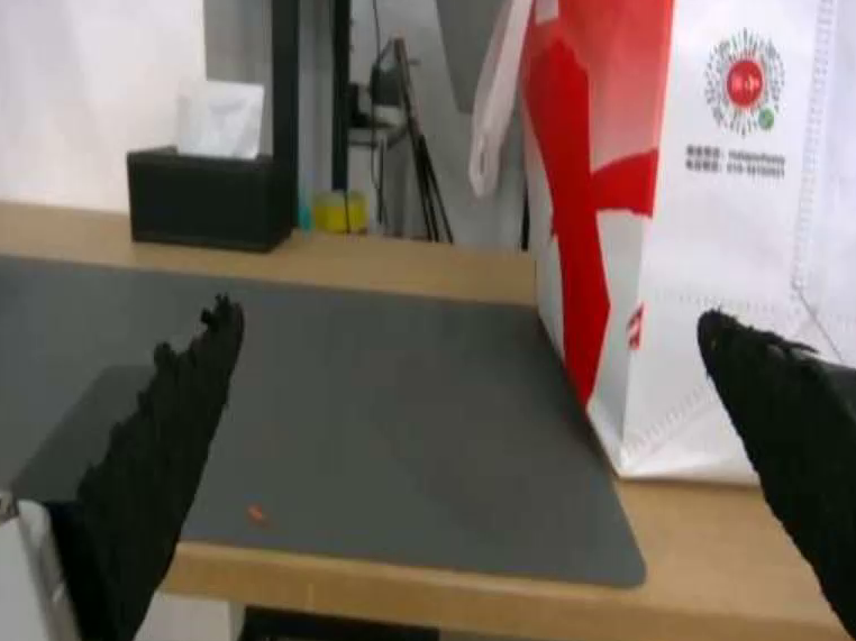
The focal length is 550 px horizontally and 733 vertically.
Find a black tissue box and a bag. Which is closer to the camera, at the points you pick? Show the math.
Black tissue box: pixel (197, 201), depth ≈ 75.0 cm
Bag: pixel (739, 85), depth ≈ 31.0 cm
Comparison: 31.0 < 75.0
Closer to the camera: bag
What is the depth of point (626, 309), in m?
0.342
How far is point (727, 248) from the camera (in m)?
0.326
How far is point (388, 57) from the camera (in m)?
2.736
